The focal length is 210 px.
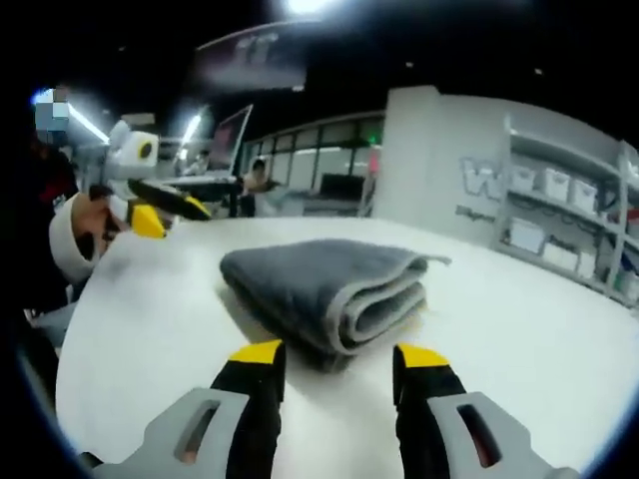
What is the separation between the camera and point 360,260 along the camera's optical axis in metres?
0.202

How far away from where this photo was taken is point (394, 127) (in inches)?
96.03

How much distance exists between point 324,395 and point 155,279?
248 mm

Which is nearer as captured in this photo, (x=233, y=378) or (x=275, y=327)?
(x=233, y=378)

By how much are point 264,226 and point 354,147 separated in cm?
363.7

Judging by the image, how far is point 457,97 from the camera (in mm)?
1911

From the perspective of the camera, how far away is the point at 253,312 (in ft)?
0.604

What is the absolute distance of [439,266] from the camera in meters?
0.432

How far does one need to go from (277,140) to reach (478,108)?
474.2 centimetres

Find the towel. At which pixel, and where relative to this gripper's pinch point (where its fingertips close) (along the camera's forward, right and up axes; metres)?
(324, 288), offset (-0.012, -0.015, 0.033)

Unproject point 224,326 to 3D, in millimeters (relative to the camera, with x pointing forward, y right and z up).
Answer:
(163, -97, -70)

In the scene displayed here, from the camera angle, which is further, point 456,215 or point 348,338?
point 456,215

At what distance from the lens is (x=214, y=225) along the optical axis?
52.9 cm

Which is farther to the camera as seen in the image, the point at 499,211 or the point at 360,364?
the point at 499,211

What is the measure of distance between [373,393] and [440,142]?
2.936 meters

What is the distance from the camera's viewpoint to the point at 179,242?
1.134ft

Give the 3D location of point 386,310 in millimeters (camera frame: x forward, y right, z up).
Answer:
(151, 41, -47)

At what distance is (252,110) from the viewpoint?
1.720 ft
